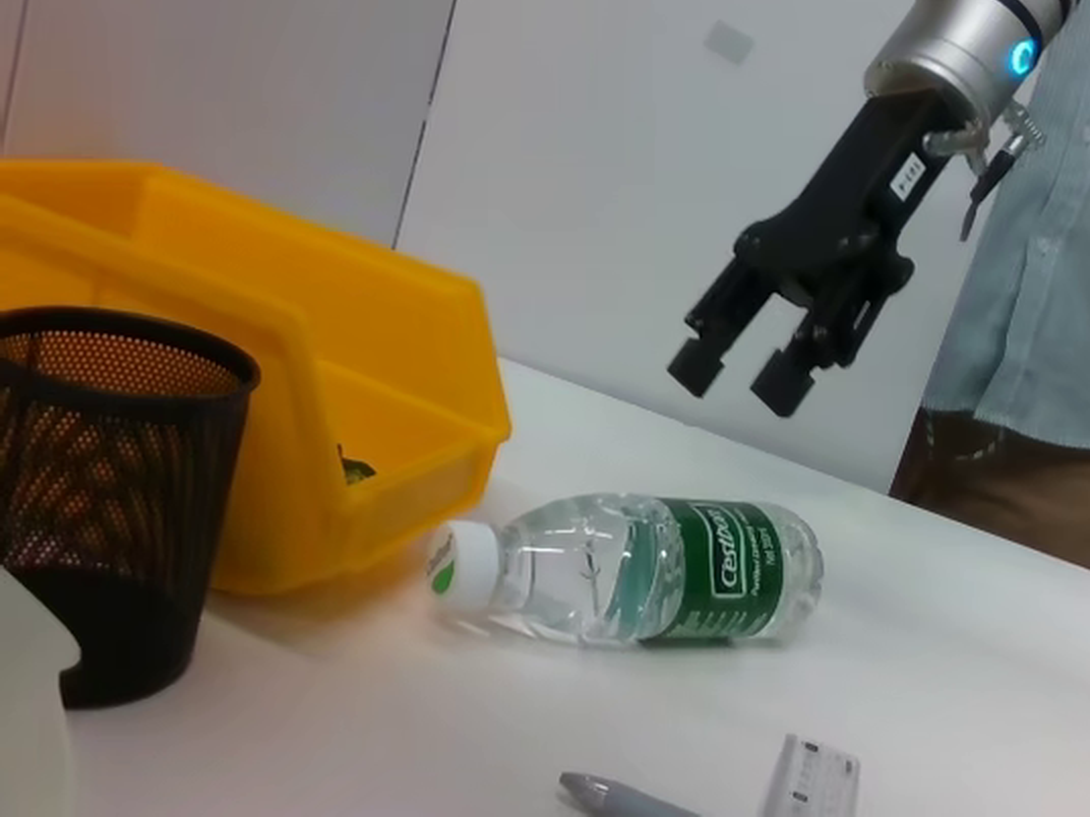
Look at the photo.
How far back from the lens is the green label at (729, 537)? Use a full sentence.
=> From the lens, the green label at (729, 537) is about 53.1 cm away.
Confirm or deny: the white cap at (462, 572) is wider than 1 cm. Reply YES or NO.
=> YES
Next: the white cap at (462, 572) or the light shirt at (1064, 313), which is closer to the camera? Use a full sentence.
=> Measured from the camera, the closer of the white cap at (462, 572) and the light shirt at (1064, 313) is the white cap.
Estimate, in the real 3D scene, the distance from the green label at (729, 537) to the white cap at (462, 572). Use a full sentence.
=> As the crow flies, the green label at (729, 537) to the white cap at (462, 572) is 12.0 cm.
